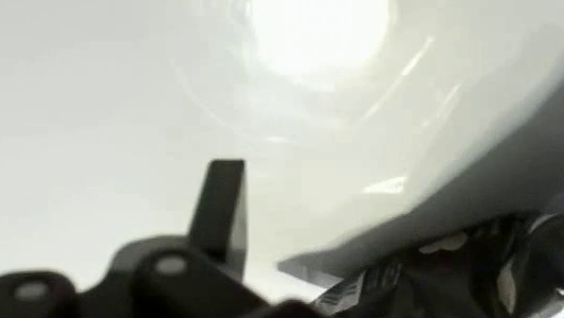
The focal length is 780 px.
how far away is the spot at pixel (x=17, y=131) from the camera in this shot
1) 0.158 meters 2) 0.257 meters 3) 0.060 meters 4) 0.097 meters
2) 0.257 meters
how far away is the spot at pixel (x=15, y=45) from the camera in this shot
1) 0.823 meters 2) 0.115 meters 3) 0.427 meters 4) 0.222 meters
4) 0.222 meters
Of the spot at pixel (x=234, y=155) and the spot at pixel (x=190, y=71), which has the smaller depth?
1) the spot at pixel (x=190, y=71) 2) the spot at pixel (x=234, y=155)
1) the spot at pixel (x=190, y=71)
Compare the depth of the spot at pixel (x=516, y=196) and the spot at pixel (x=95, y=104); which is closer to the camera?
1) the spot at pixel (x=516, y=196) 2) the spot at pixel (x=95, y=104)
2) the spot at pixel (x=95, y=104)
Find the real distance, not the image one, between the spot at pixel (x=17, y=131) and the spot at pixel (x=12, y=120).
0.007 meters
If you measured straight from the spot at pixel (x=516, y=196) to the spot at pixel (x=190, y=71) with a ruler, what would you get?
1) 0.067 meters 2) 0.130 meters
2) 0.130 meters
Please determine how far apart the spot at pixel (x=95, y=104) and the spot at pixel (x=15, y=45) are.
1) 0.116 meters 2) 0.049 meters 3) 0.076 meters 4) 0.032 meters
4) 0.032 meters
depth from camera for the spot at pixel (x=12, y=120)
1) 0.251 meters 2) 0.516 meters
1) 0.251 meters
